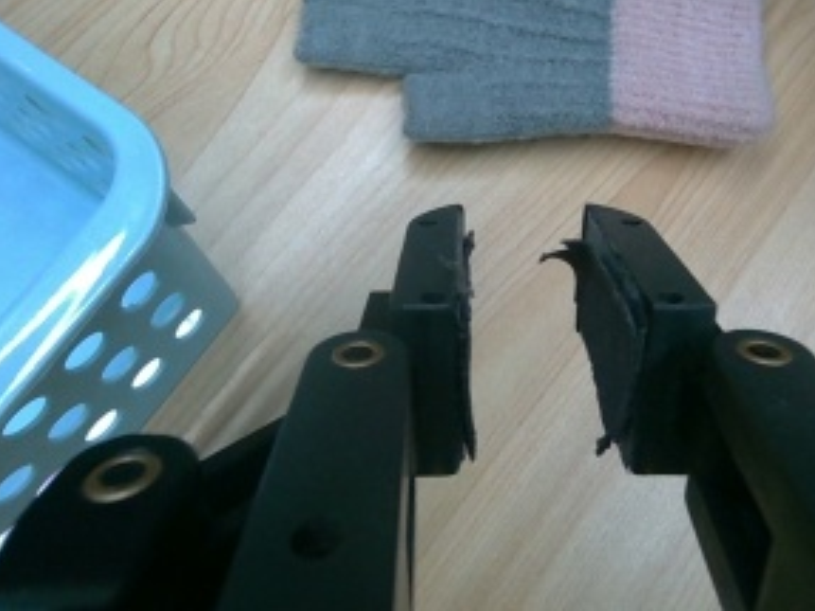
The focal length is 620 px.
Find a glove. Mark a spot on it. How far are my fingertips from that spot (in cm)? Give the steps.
Where the fingertips would meet: pixel (510, 243), depth ≈ 10.8 cm
Glove: pixel (540, 38), depth ≈ 20.7 cm
Forward = object depth - fingertip depth = 20.7 - 10.8 = 9.9 cm
Right of the fingertips ≈ 1.5 cm
Down from the fingertips ≈ -7.3 cm
Distance = √(forward² + right² + down²) = √(9.9² + 1.5² + (-7.3)²) = 12.4 cm
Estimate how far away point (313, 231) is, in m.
0.19
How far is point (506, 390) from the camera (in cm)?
17.6
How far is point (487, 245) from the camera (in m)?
0.19
